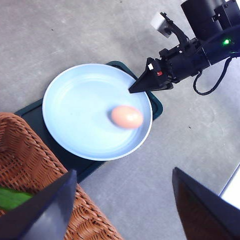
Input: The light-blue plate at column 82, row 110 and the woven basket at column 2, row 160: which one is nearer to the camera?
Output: woven basket
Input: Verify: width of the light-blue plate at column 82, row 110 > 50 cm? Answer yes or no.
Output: No.
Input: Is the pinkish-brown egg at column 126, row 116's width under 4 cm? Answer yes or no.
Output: No.
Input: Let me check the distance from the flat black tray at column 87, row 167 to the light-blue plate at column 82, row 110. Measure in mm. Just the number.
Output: 112
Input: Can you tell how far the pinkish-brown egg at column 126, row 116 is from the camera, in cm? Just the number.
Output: 43.3
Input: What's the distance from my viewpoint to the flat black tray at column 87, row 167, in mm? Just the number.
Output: 391
